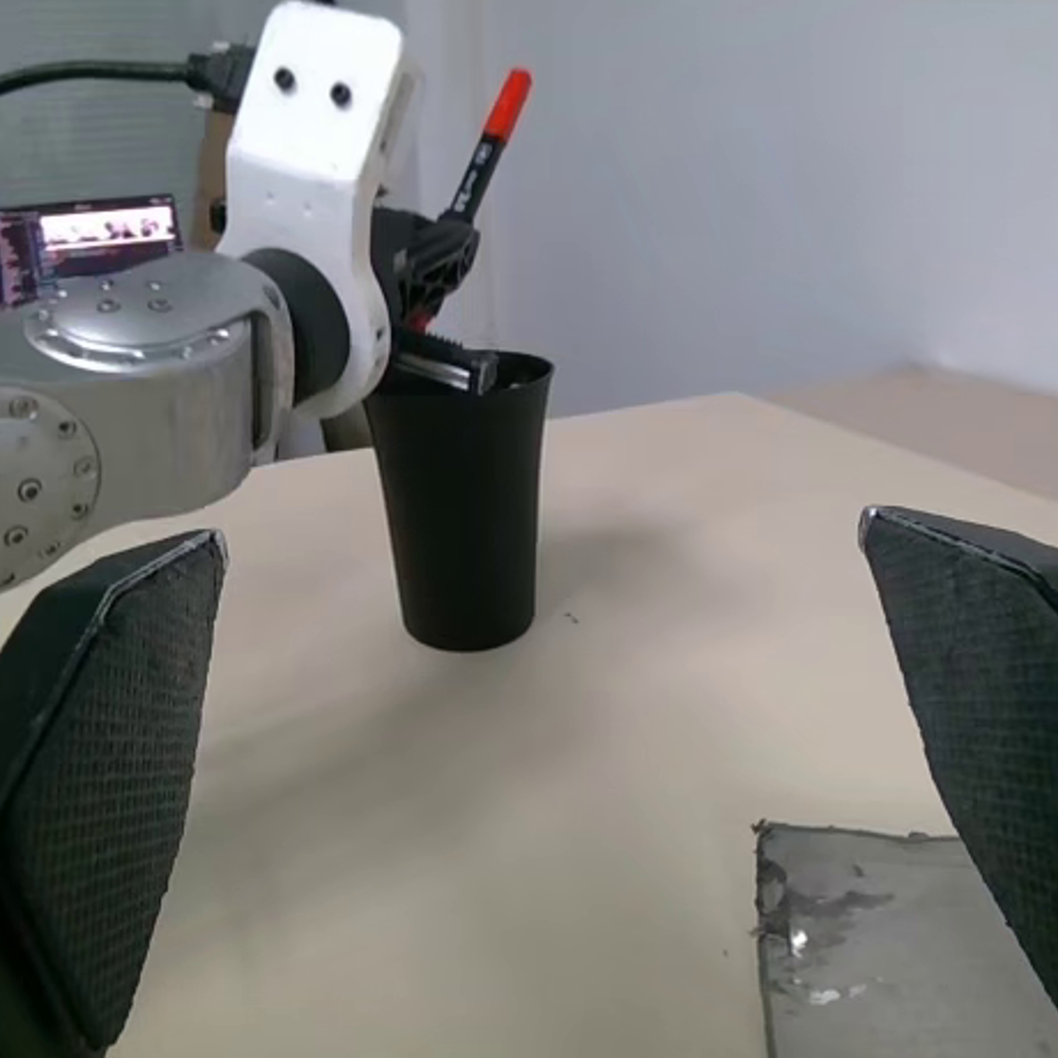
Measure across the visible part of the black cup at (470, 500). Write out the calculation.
Physical span ≈ 6.1 cm
Edge pixels: (384, 494), (536, 506)
Apparent span = √((536 - 384)² + (506 - 494)²) = 152 px
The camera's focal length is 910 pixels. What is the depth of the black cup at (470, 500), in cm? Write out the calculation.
Depth = focal length × physical span / apparent span = 910 × 6.1 / 152 = 36.5 cm
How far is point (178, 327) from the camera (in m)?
0.215
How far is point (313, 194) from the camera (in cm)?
24.8
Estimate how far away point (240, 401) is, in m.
0.229
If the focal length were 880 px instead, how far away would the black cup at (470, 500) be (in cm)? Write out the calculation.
Depth = focal length × physical span / apparent span = 880 × 6.1 / 152 = 35.3 cm
